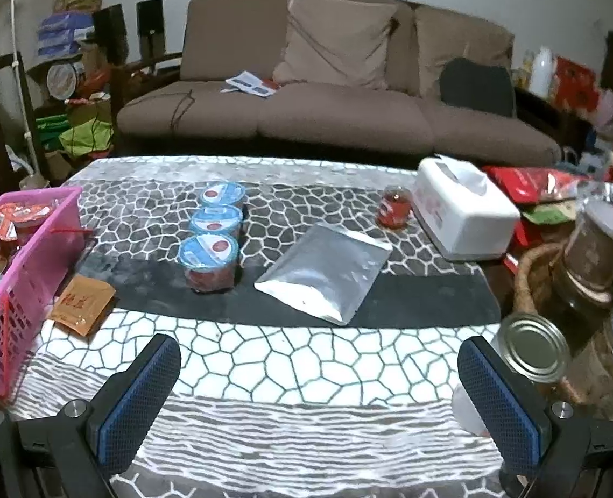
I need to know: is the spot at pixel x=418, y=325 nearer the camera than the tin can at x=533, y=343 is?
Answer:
no
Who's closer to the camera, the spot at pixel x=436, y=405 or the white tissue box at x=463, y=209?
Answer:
the spot at pixel x=436, y=405
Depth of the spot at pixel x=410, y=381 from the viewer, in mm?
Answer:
about 306 mm
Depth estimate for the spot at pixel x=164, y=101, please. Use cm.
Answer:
about 111.7 cm
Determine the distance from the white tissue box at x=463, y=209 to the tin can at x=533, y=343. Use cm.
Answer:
about 23.0 cm
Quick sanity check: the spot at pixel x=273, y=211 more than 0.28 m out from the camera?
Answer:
yes
